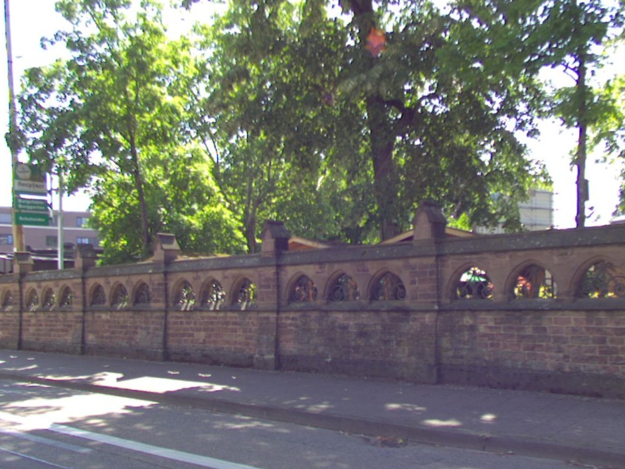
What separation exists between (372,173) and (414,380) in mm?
8962

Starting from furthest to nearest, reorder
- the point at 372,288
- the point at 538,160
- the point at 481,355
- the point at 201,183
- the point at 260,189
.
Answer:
the point at 260,189 → the point at 201,183 → the point at 538,160 → the point at 372,288 → the point at 481,355

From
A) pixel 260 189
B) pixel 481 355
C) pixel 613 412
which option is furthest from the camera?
pixel 260 189

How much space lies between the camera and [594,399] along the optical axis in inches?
334

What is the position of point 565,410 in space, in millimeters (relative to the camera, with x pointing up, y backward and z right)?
(-2118, -8024, 3128)

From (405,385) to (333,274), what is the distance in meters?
2.53

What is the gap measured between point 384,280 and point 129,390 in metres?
4.81

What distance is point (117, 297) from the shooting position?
656 inches

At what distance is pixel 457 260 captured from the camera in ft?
33.7

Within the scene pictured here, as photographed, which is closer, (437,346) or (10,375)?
(437,346)

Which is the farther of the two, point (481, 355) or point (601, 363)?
point (481, 355)

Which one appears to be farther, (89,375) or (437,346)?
(89,375)

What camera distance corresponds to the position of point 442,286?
410 inches

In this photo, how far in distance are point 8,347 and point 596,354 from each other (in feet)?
55.2

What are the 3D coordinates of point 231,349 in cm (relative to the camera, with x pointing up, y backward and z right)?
(-230, -1342, -166)

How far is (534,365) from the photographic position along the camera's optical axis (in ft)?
30.6

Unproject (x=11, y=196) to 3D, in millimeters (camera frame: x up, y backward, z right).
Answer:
(1183, -21677, -9747)

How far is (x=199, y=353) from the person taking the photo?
14026mm

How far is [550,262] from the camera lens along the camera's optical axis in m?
9.32

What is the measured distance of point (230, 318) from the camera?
13.4 metres

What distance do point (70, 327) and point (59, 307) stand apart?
0.99 m

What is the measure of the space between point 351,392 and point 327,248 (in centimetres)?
301

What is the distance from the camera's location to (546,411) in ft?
26.5
